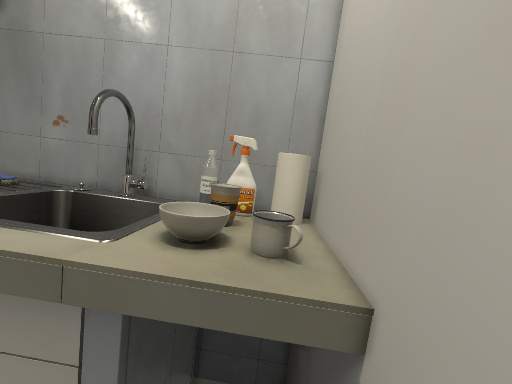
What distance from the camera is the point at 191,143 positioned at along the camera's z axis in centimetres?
92.9

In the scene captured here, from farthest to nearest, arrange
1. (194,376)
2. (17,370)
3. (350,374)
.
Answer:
(194,376) → (17,370) → (350,374)

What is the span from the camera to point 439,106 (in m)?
0.253

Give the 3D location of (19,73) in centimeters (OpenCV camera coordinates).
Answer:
(-94.3, -47.2, 95.2)

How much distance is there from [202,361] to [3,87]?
4.560ft

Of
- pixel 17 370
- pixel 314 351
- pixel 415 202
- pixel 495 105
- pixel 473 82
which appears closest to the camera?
pixel 495 105

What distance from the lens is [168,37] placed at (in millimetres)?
896

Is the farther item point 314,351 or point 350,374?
point 314,351

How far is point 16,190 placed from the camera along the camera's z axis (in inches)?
30.63

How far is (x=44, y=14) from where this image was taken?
3.025ft

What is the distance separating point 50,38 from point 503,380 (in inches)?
56.19

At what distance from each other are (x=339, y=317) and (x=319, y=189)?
1.722ft

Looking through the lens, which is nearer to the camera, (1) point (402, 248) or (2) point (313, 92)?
(1) point (402, 248)

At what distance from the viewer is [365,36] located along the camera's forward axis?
537 millimetres

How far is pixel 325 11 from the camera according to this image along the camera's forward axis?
84.8 cm

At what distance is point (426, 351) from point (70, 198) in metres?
1.066

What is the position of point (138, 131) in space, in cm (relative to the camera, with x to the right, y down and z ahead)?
(-46.2, -23.8, 93.9)

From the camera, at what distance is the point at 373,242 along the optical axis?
36.3 cm

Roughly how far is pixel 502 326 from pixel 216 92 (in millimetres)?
932

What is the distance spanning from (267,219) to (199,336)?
824mm

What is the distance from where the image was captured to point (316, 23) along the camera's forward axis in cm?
85.4

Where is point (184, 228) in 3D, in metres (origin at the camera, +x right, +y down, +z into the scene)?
(-0.136, 0.069, 0.454)

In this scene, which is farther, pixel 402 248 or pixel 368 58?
pixel 368 58
